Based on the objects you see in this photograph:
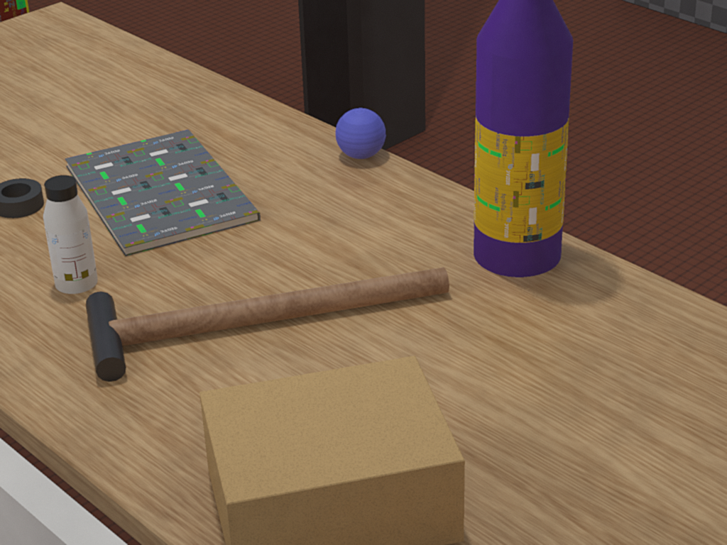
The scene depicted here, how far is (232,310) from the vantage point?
1.32 meters

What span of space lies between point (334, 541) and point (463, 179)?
214.6cm

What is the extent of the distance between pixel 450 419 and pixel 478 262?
0.816ft

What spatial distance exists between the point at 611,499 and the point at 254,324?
0.39 meters

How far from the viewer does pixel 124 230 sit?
147.0 cm

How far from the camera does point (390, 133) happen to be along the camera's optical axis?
3259 mm

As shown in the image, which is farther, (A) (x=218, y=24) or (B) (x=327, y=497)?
(A) (x=218, y=24)

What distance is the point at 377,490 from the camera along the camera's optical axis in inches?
40.80

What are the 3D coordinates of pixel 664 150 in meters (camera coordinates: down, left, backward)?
(-0.277, -0.685, -3.233)

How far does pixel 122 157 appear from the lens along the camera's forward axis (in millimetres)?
1606

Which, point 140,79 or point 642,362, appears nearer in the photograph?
point 642,362

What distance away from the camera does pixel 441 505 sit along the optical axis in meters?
1.06

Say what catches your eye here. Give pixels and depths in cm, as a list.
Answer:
- ball (360, 133): 157.2 cm

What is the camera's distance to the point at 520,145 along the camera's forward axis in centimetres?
131.5

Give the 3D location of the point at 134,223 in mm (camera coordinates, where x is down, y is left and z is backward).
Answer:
(-51, 239, -1481)

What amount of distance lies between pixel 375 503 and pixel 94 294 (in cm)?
42.7

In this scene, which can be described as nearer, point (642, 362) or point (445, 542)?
point (445, 542)

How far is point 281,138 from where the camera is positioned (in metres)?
1.66
